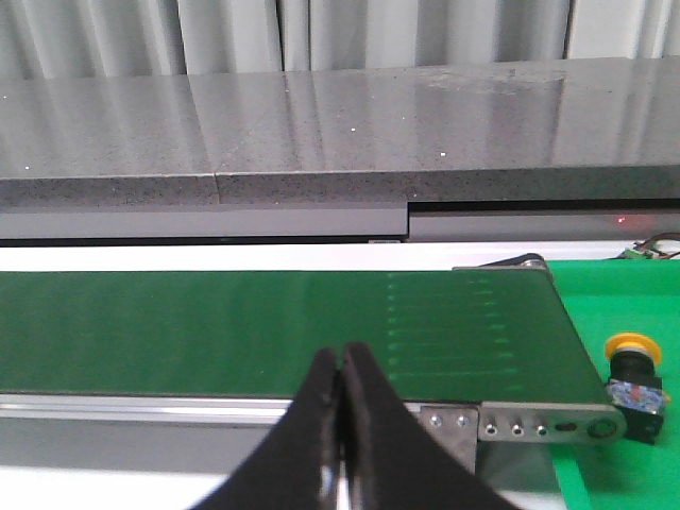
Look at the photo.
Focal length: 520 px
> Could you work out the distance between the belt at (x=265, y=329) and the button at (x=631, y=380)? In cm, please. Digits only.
25.9
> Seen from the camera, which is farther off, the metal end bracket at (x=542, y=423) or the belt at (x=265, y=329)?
belt
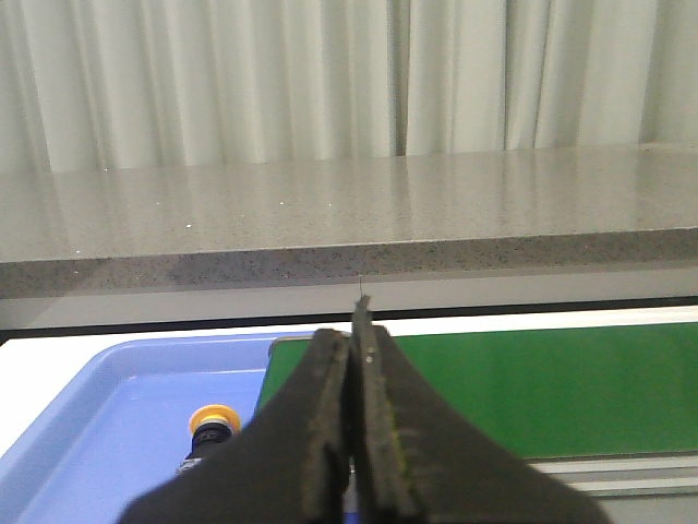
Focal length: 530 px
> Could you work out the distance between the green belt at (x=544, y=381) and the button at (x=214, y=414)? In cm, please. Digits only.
24.3
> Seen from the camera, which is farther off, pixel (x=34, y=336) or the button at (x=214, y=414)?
pixel (x=34, y=336)
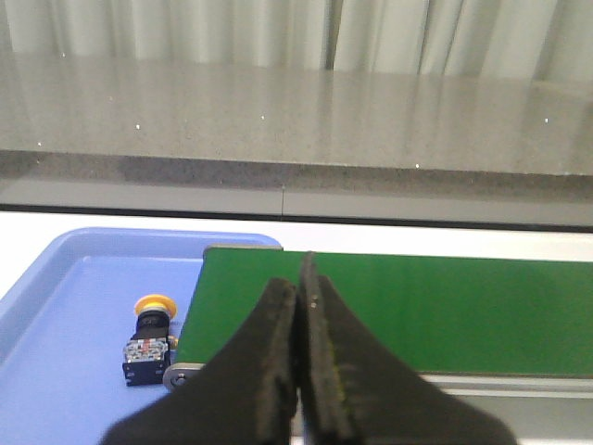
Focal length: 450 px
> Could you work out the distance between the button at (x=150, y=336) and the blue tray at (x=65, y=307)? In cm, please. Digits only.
12.5
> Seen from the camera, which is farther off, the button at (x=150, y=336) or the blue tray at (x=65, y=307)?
blue tray
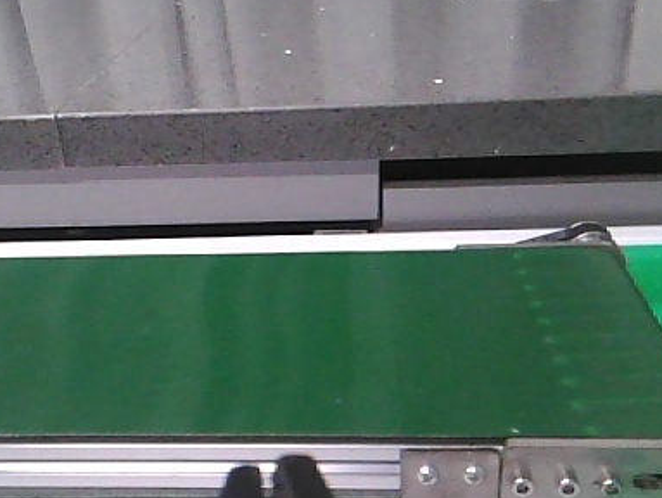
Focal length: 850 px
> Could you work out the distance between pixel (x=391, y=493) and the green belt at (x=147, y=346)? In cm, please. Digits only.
11.8
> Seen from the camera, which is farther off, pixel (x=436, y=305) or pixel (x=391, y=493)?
pixel (x=436, y=305)
